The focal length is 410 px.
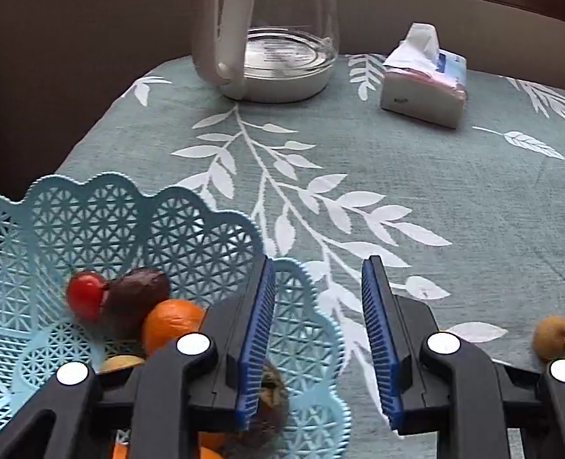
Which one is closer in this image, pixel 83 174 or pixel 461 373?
pixel 461 373

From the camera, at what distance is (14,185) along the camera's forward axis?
88.4 centimetres

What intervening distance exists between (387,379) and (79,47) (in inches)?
31.31

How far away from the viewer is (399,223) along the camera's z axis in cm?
28.9

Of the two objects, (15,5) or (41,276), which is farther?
(15,5)

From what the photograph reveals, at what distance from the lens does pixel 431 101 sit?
15.47 inches

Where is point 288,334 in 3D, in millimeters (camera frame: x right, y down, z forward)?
(2, 50, 189)

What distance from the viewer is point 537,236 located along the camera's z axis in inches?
11.09

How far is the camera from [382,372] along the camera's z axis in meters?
0.085

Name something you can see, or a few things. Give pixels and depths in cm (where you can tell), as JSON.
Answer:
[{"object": "tissue pack", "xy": [425, 83], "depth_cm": 38.5}, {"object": "small brown-green fruit", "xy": [553, 337], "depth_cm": 19.5}, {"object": "small red fruit", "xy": [85, 294], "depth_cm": 19.3}, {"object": "leaf-patterned tablecloth", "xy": [451, 197], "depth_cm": 31.1}, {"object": "glass kettle", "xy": [277, 20]}, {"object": "dark fruit", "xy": [137, 291], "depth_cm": 18.5}]

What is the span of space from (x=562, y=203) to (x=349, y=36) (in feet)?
1.496

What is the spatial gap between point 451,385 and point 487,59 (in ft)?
2.343

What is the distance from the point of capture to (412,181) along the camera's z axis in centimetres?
32.3

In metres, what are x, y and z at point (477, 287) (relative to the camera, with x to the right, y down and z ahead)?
(0.128, 0.043, 0.247)

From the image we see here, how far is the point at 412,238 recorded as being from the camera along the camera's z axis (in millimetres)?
279

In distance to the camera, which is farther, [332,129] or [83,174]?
[332,129]

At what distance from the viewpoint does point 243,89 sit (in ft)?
1.354

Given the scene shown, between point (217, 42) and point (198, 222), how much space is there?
21.4 cm
